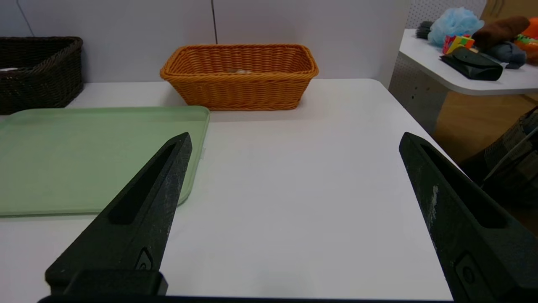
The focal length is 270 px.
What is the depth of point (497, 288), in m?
0.063
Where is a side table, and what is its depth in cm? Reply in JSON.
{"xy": [483, 87], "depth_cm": 65.2}
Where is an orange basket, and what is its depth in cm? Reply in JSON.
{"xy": [239, 90], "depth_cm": 50.6}
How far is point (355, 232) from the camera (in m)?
0.315
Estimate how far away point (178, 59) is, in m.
0.570
